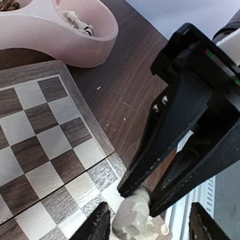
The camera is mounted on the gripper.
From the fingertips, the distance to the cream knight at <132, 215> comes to 1.1 cm.
